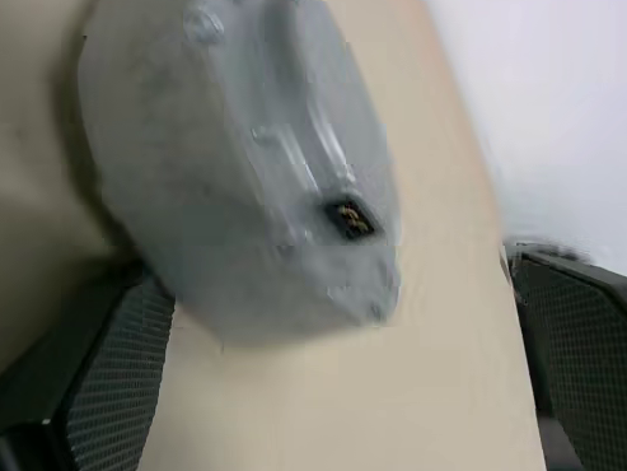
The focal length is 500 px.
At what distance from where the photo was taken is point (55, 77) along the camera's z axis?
0.283 ft

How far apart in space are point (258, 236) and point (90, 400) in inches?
1.22

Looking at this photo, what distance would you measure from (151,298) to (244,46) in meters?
0.04

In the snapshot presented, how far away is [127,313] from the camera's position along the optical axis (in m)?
0.07

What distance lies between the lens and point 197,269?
0.272 feet

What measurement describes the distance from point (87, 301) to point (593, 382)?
0.250 ft

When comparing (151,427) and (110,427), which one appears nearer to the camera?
(110,427)

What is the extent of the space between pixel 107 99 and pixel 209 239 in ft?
0.08

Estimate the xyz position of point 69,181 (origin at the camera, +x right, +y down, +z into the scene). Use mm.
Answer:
(-42, -9, 86)

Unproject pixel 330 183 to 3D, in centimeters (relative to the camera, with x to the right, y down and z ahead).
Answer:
(0.3, -0.8, 7.7)

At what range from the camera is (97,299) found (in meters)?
0.07

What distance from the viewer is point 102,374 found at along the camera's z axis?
6.5 cm

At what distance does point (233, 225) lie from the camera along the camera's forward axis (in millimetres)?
74

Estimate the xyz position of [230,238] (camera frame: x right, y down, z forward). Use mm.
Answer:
(-12, 0, 76)

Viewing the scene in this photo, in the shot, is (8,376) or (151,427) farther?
(151,427)

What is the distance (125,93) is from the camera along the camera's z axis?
71mm

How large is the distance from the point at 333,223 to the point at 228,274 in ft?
0.06

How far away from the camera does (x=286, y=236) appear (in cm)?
7.4

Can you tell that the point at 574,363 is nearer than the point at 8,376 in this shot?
No

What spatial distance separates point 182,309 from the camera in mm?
100
